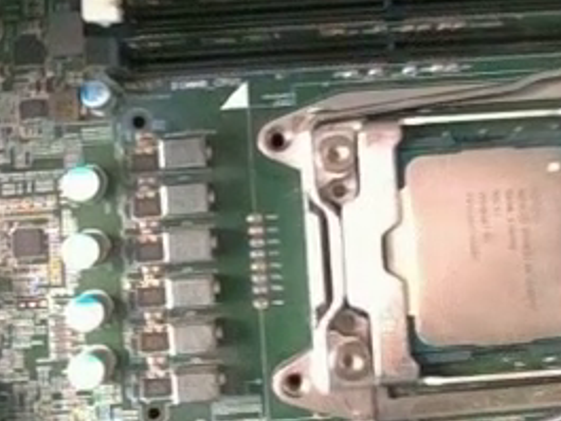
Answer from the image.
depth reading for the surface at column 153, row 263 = 19.5 cm
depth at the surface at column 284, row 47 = 19.3 cm
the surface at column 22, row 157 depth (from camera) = 19.7 cm
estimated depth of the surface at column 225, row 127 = 19.6 cm
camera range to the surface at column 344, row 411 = 19.3 cm
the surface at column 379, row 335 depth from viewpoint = 18.7 cm
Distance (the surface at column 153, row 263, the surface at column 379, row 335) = 5.4 cm
